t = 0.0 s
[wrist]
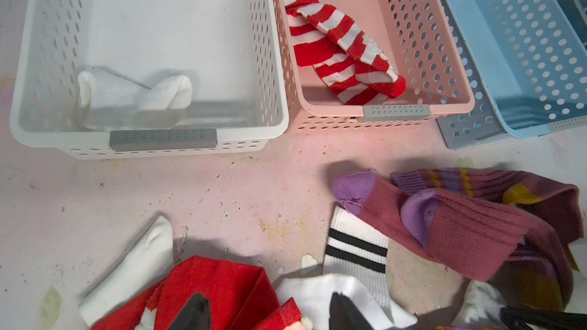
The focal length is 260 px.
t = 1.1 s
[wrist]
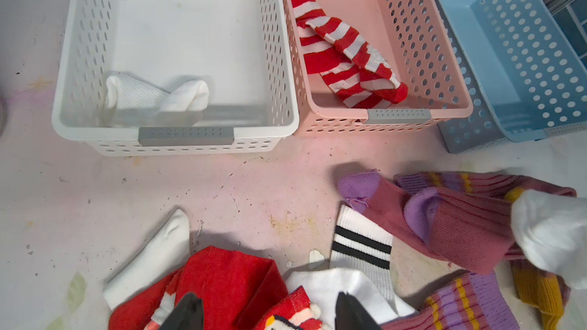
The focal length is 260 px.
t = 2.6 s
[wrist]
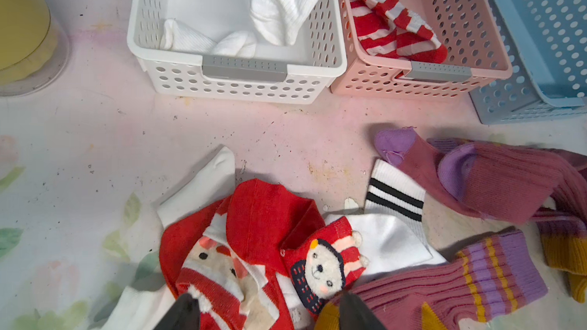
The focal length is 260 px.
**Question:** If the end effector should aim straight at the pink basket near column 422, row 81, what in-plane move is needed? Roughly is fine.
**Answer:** 7 inches to the right / 0 inches up

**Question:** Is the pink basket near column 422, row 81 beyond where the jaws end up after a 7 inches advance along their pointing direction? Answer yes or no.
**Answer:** yes

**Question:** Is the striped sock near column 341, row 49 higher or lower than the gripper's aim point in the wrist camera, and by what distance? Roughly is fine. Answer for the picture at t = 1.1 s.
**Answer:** 2 inches up

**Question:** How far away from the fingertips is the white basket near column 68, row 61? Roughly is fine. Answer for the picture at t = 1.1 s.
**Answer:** roughly 10 inches

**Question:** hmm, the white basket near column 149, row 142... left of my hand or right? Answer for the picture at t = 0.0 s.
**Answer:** left

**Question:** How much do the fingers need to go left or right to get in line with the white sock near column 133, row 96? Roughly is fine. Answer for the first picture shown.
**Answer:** 6 inches to the left

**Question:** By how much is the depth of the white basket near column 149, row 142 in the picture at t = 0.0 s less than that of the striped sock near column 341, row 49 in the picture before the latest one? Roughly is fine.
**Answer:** 5 inches

